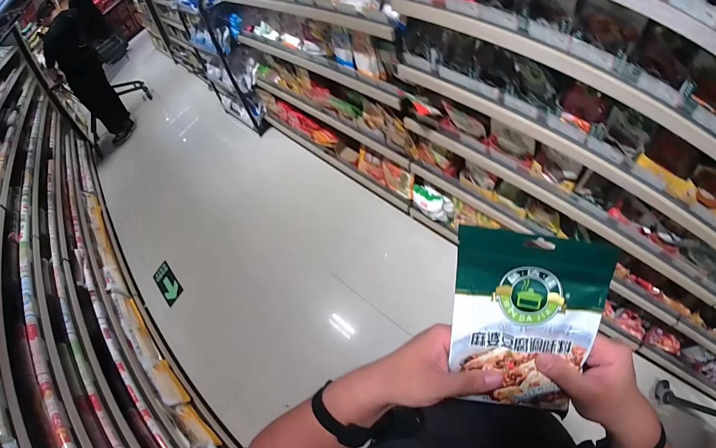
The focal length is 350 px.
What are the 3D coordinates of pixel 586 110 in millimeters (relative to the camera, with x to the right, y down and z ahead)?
(522, -275, 659)

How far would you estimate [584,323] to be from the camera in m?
0.23

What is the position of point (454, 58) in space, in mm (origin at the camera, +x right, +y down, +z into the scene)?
(248, -466, 873)

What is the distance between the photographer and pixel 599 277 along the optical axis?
0.22 m

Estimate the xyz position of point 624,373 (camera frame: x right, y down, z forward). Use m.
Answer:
(0.215, 0.133, 0.212)

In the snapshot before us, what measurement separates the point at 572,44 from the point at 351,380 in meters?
0.70

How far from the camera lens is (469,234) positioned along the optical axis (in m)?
0.26

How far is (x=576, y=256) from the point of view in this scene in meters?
0.23

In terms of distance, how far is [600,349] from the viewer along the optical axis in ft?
0.74

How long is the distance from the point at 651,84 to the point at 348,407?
0.73 meters

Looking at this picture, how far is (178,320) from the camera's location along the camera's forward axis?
1.70m

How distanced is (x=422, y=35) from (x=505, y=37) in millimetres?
337

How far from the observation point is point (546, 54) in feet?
1.96

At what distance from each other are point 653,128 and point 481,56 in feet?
1.61

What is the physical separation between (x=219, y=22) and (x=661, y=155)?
2091mm

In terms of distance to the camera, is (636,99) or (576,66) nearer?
(636,99)

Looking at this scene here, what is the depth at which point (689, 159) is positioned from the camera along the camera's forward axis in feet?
1.67

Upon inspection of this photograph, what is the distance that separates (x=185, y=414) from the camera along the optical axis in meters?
1.22

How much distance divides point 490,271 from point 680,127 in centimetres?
58.6
